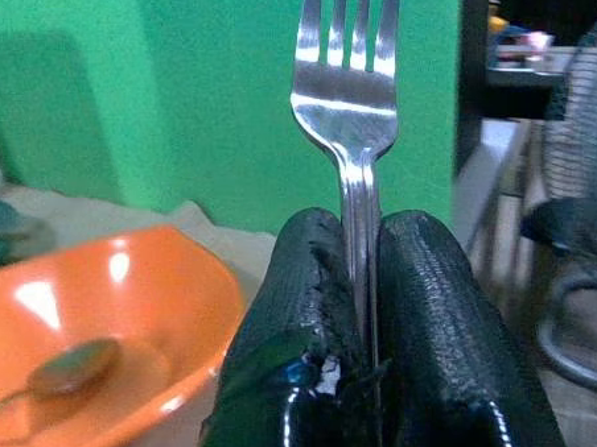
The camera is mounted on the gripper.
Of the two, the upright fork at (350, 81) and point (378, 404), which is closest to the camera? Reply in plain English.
Between point (378, 404) and the upright fork at (350, 81), the nearer to the camera turns out to be point (378, 404).
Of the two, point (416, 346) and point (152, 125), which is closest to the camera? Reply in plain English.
Between point (152, 125) and point (416, 346), the nearer to the camera turns out to be point (416, 346).
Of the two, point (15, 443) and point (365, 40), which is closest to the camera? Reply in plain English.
Between point (365, 40) and point (15, 443), the nearer to the camera turns out to be point (365, 40).
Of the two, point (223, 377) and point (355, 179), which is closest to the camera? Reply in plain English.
Between point (355, 179) and point (223, 377), the nearer to the camera turns out to be point (223, 377).
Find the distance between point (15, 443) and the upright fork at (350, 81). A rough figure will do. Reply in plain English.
The distance of point (15, 443) from the upright fork at (350, 81) is about 26 centimetres.
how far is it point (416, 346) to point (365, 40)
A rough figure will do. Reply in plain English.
A straight line from point (416, 346) to point (365, 40) would be 9 centimetres long.
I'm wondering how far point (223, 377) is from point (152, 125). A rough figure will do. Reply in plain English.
The distance from point (152, 125) to point (223, 377) is 42 centimetres.
